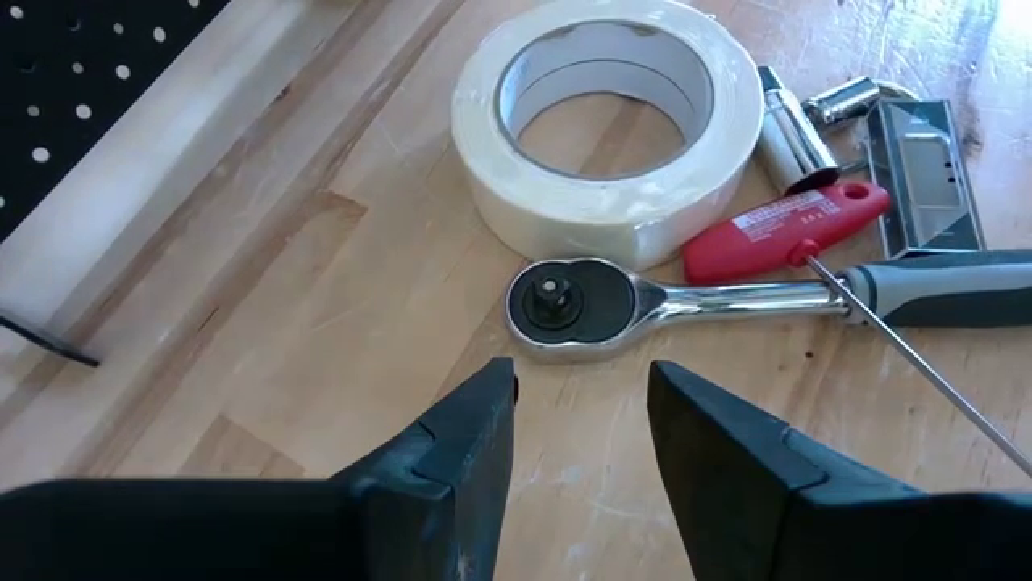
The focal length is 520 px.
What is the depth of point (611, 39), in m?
0.216
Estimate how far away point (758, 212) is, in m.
0.189
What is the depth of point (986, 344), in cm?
17.5
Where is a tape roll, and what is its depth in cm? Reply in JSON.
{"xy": [642, 49], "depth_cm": 21.5}
